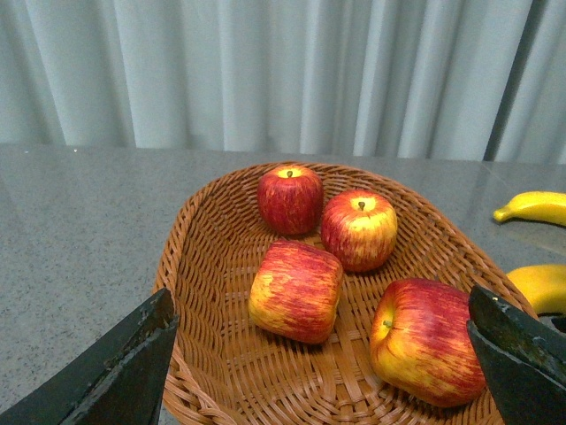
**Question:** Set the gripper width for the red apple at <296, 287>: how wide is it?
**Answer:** 57 mm

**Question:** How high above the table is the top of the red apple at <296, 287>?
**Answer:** 85 mm

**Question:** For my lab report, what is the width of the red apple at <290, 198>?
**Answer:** 66 mm

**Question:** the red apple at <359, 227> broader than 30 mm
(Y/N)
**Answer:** Y

